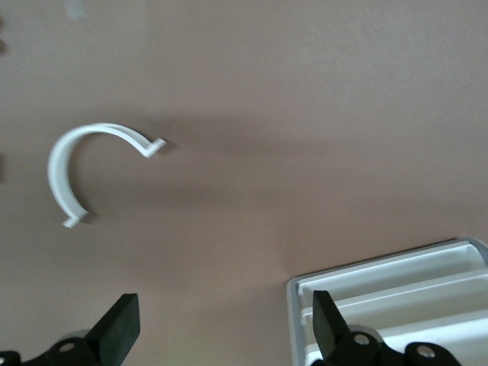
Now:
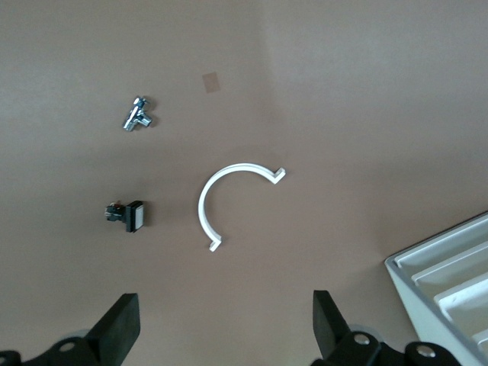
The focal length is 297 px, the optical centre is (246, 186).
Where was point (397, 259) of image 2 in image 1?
[301, 283]
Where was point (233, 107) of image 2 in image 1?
[101, 46]
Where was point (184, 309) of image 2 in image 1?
[44, 290]
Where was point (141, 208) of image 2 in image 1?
out of view
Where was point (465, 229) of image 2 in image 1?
[397, 261]
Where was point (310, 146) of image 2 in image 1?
[201, 115]
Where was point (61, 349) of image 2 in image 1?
on the gripper
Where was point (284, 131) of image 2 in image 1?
[167, 89]
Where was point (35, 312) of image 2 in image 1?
out of view
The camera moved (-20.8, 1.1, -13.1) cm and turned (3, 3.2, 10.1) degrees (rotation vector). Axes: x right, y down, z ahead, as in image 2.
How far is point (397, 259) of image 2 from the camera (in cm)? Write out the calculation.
Same point in image 1: (301, 283)
Lens distortion: small
With the camera's turn undone = (301, 283) rotated by (-3, -3.2, -10.1) degrees = (302, 289)
Shift in x = 302 − 397 = -95 px
Pixels from centre = 302 − 246 = 56 px
Depth = (focal length × move right − pixels from centre × move ahead) ÷ shift = (297 × (-20.8) − 56 × (-13.1)) ÷ (-95) = (-6177.6 − (-733.6)) ÷ (-95) = -5444 ÷ (-95) = 57.3 cm
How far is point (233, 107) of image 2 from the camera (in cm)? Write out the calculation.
Same point in image 1: (101, 46)
Lens distortion: small
With the camera's turn undone = (101, 46) rotated by (-3, -3.2, -10.1) degrees = (62, 89)
Shift in x = 62 − 233 = -171 px
Pixels from centre = 62 − 246 = -184 px
Depth = (focal length × move right − pixels from centre × move ahead) ÷ shift = (297 × (-20.8) − (-184) × (-13.1)) ÷ (-171) = (-6177.6 − 2410.4) ÷ (-171) = -8588 ÷ (-171) = 50.2 cm
